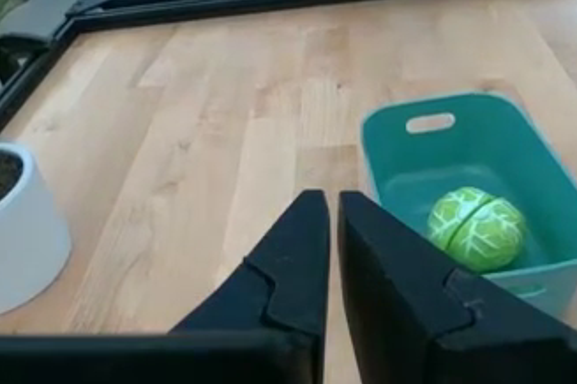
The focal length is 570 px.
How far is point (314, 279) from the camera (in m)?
0.07
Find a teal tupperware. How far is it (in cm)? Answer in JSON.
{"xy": [487, 152], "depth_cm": 39.7}
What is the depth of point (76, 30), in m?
0.73
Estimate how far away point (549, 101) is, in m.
0.47
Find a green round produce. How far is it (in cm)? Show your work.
Pixel: (477, 224)
Edge pixels: (433, 206), (519, 250)
Span in pixels = sqrt((519 - 433)^2 + (250 - 206)^2) = 97 px
True span ≈ 5.2 cm
Depth = focal length * true span / span in pixels = 570 * 5.2 / 97 = 30.6 cm
